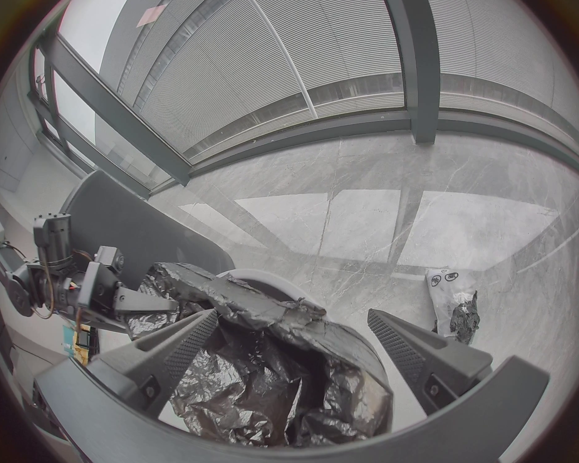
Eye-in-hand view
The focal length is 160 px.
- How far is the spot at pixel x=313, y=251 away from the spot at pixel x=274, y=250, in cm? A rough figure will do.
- The distance is about 12 cm.
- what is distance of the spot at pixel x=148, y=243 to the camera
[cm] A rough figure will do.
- Roughly 24 cm from the viewpoint.
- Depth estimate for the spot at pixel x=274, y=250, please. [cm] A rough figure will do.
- Looks like 45 cm.
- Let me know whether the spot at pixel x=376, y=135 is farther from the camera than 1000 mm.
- nope
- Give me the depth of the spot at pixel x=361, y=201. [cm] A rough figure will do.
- Close to 39 cm.
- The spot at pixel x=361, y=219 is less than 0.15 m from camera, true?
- nope
